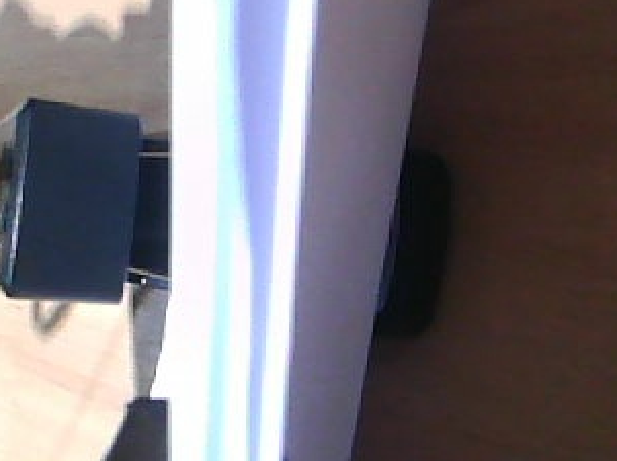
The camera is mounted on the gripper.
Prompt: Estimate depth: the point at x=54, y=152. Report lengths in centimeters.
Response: Somewhere near 15.2cm.

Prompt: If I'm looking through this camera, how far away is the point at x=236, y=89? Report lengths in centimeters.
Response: It's 8.4cm away.

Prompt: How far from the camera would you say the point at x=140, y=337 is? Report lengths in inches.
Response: Depth: 10.9in.

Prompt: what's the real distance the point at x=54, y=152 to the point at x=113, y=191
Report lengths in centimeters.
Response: It's about 1.2cm.

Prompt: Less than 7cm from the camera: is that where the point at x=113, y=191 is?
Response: No.

